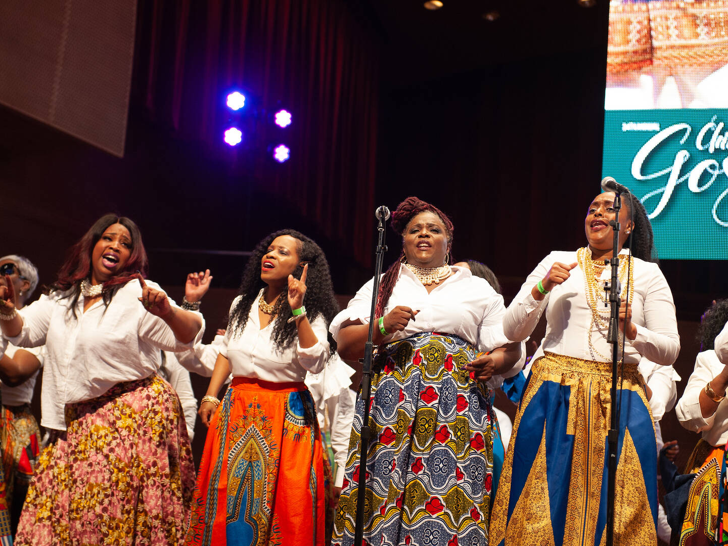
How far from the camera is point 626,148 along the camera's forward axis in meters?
7.22

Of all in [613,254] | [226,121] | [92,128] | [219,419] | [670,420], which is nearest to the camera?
[613,254]

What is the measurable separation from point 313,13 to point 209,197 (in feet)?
8.25

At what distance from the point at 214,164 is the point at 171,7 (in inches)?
103

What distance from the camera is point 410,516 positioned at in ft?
11.5

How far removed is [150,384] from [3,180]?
12.9 ft

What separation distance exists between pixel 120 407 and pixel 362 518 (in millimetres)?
1322

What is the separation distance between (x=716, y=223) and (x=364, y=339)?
4.41 metres

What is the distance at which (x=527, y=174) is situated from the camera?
1124 centimetres

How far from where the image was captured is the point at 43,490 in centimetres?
390

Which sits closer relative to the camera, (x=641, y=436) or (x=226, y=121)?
(x=641, y=436)

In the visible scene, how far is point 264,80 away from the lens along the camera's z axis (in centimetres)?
910

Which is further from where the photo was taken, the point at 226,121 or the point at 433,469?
the point at 226,121

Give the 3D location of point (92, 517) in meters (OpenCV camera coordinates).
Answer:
(-1.21, 1.10, 3.82)

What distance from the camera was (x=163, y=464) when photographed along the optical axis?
3.99m

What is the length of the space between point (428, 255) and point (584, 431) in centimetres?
110

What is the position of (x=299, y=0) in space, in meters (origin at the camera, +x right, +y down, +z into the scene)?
(-0.72, -3.05, 9.50)

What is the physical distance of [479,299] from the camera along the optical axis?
387cm

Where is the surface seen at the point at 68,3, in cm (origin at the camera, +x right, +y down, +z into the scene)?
(-236, -215, 682)

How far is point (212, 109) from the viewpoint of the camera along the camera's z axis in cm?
871

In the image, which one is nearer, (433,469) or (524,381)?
(433,469)

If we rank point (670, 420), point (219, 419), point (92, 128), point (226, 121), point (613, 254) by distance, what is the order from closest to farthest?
point (613, 254) < point (219, 419) < point (670, 420) < point (92, 128) < point (226, 121)

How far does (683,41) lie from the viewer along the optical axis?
730 centimetres
